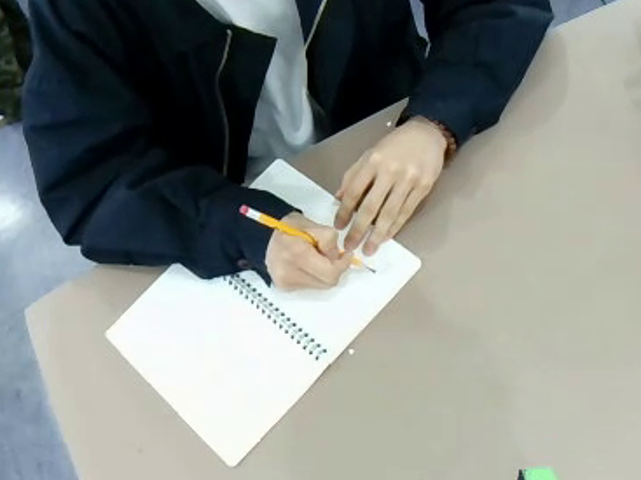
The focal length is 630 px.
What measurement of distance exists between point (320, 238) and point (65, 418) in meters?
0.333

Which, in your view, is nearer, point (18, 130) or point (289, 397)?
point (289, 397)

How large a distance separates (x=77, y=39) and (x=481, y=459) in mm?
556

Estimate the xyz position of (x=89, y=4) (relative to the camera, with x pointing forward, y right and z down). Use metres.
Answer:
(0.552, -0.216, -0.231)

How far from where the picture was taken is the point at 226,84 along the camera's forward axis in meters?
0.661

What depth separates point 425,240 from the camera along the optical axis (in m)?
0.648

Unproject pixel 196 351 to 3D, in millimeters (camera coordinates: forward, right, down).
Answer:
(630, -127, 113)

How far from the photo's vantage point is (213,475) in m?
0.571

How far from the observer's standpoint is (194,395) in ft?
2.003

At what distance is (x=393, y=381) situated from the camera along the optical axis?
589 mm

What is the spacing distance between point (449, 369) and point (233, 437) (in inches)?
8.62

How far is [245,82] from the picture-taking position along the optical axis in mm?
664

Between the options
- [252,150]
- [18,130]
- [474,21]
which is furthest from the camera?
[18,130]

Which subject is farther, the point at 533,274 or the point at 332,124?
the point at 332,124

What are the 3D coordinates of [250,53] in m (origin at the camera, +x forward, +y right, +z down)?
(0.637, -0.070, -0.195)

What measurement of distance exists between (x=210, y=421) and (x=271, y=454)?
71 millimetres

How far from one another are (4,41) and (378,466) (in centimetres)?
169.7

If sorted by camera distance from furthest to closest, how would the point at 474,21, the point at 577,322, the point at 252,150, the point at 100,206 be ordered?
the point at 252,150
the point at 474,21
the point at 100,206
the point at 577,322

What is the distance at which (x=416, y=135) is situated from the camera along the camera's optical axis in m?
0.641

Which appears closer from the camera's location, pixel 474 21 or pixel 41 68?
pixel 41 68

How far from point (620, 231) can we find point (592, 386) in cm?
17.2

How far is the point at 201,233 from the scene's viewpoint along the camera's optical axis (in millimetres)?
615

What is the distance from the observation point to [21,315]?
1705mm
